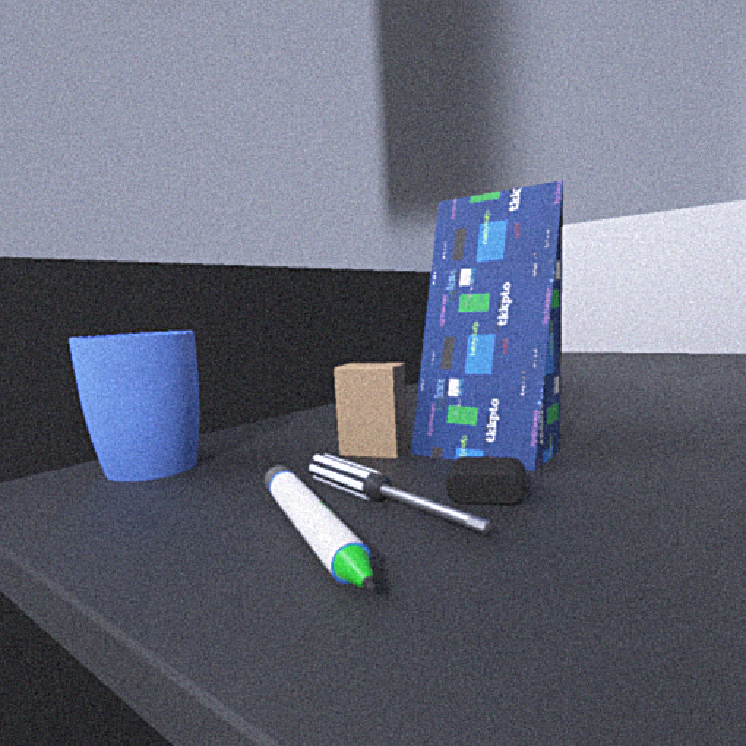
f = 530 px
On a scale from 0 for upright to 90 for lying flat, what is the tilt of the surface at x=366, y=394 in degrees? About 0 deg.
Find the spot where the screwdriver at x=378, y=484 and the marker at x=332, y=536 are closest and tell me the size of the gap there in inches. About 0.6 inches.
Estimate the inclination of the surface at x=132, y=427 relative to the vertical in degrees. About 7 deg.
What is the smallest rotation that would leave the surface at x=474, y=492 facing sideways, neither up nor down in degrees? About 0 deg.
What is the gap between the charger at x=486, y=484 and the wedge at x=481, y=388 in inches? About 0.9 inches.
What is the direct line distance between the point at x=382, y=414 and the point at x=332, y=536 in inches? About 6.6 inches.
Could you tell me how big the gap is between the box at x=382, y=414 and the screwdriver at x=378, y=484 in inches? About 1.7 inches.
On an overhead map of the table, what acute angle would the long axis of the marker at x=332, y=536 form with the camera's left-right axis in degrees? About 67 deg.
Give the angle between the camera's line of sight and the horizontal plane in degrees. About 7 deg.
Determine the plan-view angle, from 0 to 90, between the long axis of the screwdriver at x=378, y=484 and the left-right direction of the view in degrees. About 52 deg.
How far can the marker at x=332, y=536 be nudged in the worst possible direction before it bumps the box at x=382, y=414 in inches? About 3.0 inches.
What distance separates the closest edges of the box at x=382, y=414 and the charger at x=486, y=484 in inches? About 2.6 inches.
